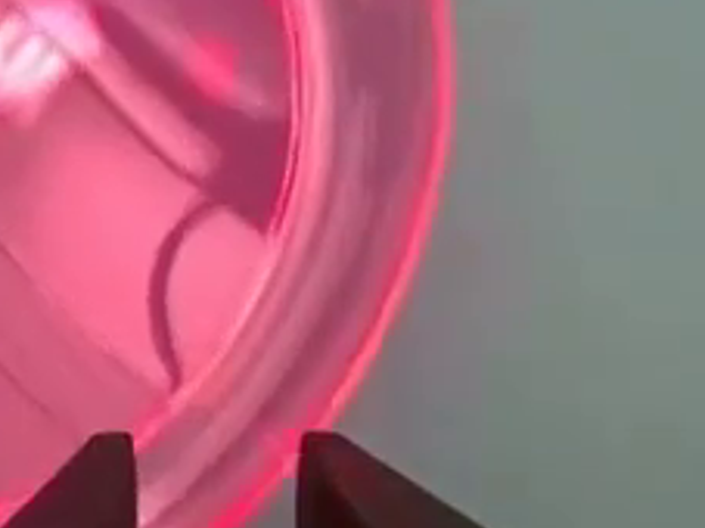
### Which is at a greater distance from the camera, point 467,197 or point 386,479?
Point 467,197

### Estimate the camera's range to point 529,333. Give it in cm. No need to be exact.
14 centimeters

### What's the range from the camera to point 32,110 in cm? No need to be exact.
14 centimeters

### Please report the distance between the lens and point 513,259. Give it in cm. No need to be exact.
14 centimeters

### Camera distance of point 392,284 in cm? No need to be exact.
14 centimeters

